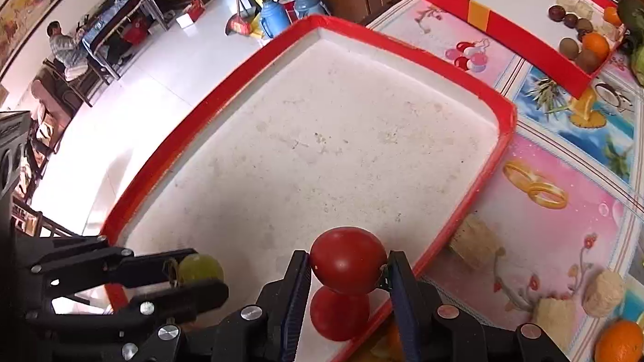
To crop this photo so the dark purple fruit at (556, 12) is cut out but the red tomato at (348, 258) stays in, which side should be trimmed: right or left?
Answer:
Right
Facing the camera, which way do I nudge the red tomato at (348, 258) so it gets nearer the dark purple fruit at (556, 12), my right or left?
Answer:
Left
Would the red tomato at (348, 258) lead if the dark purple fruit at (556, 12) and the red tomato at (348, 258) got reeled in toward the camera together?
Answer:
Yes
